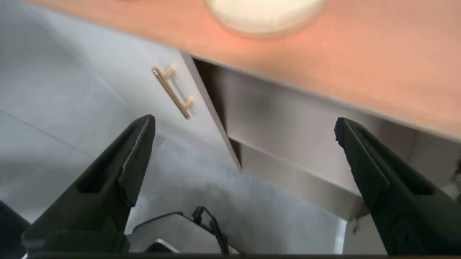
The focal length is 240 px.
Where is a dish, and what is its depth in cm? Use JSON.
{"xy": [263, 14], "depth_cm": 22.4}
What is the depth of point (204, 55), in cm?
25.4
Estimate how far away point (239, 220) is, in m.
0.900
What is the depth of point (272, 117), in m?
0.616
